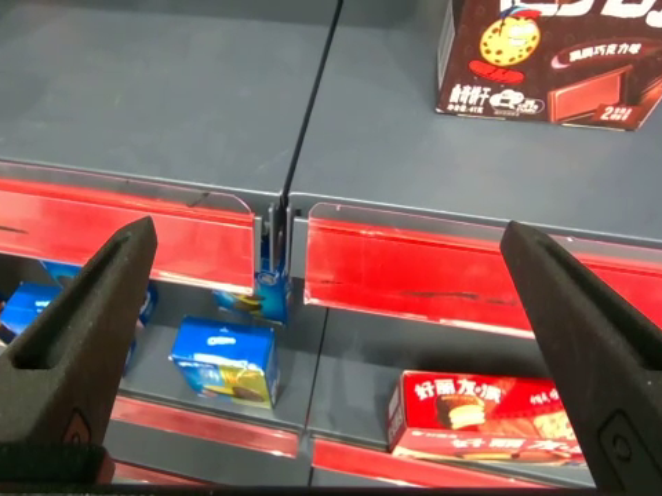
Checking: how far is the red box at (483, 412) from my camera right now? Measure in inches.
About 17.3 in.
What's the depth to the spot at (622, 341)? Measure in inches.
About 3.4 in.
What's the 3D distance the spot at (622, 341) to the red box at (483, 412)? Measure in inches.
About 15.4 in.
